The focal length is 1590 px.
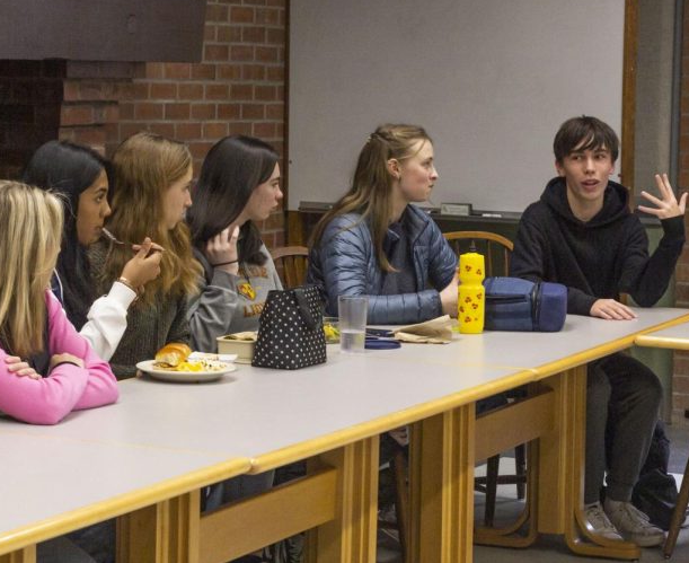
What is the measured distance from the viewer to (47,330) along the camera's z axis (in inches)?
123

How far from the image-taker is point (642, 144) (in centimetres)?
630

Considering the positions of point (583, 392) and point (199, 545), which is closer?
point (199, 545)

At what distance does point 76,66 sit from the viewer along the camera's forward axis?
4881 millimetres

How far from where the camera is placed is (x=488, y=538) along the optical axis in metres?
4.57

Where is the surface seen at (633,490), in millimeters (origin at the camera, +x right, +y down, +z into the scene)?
(858, 620, 4706)

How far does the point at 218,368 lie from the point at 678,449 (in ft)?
9.83

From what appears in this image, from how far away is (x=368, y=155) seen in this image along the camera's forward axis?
4.32 meters

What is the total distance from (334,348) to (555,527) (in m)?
1.03

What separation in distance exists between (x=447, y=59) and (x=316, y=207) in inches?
31.2

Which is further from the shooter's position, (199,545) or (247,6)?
(247,6)

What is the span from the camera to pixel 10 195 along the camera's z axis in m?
2.91

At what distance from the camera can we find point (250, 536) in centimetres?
312

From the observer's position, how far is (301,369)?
3531 mm

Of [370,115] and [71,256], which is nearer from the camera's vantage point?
[71,256]

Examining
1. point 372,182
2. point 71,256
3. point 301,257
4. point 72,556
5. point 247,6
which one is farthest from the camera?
point 247,6

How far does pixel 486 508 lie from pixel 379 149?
45.4 inches

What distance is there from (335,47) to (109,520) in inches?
143

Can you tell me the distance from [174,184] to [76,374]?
2.76 feet

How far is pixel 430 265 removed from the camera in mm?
4516

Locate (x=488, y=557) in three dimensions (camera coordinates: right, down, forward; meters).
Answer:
(0.41, 0.78, 4.46)

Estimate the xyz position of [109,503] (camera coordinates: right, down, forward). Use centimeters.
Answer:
(-35, 33, 236)

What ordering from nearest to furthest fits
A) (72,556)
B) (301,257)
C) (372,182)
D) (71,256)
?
(72,556) < (71,256) < (372,182) < (301,257)
